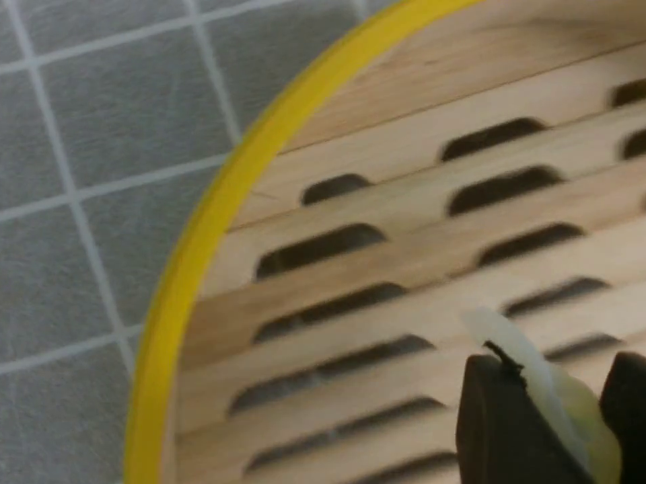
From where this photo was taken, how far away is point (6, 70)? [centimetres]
17.2 cm.
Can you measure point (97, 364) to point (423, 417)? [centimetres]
9.1 cm.
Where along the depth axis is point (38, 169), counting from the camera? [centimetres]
17.2 cm.
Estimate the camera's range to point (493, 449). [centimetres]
8.1 cm.
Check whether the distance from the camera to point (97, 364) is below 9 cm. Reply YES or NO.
NO.
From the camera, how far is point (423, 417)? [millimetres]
155 mm.
